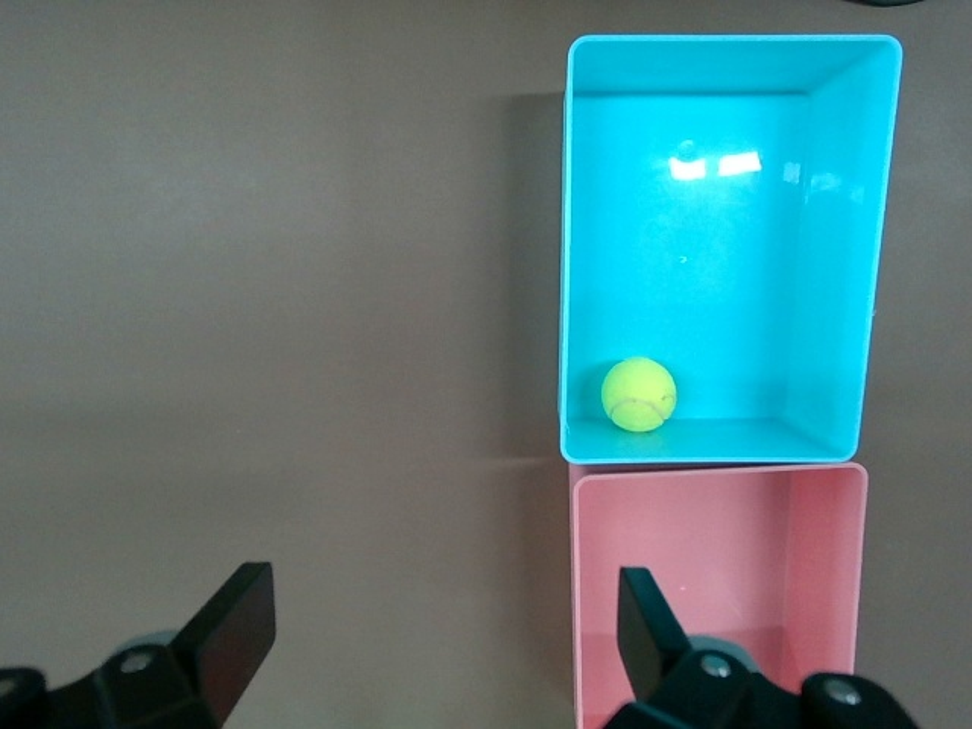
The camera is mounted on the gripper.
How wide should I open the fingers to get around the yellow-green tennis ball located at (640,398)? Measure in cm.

6.4

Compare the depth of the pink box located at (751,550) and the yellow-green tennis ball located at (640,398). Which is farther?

pink box

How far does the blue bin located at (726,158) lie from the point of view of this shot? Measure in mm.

531

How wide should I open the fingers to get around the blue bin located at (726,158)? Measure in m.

0.248

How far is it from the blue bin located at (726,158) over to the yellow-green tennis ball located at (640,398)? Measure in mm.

235

